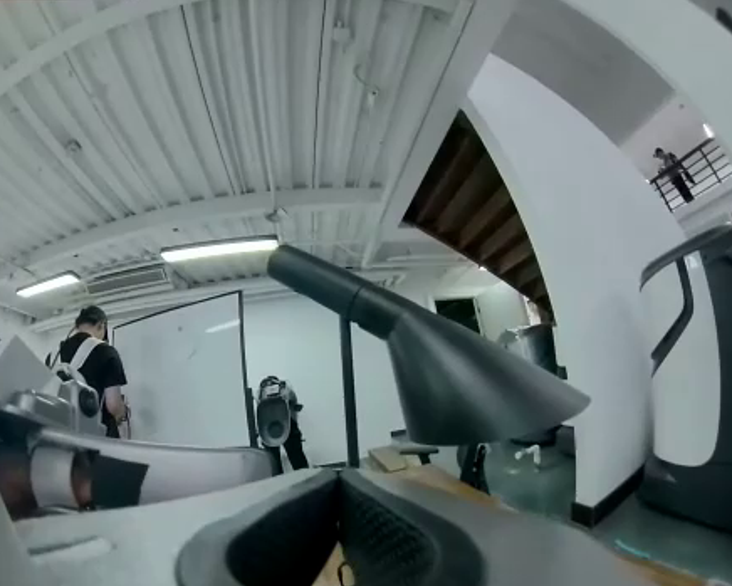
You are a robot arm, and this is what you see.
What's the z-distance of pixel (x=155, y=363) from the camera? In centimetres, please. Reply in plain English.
In camera coordinates, pixel (x=155, y=363) has a depth of 127.7 cm.

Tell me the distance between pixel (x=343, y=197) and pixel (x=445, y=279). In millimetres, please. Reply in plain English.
The distance from pixel (x=343, y=197) to pixel (x=445, y=279) is 2483 mm.

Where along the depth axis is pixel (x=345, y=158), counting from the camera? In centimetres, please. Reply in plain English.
From the viewpoint of this photo, pixel (x=345, y=158) is 215.0 cm away.

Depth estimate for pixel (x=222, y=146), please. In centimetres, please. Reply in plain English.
Looking through the camera, pixel (x=222, y=146) is about 172.9 cm away.

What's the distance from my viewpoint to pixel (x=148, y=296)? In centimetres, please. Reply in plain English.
From the lens, pixel (x=148, y=296) is about 274.3 cm away.

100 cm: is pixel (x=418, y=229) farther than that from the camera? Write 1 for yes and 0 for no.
1

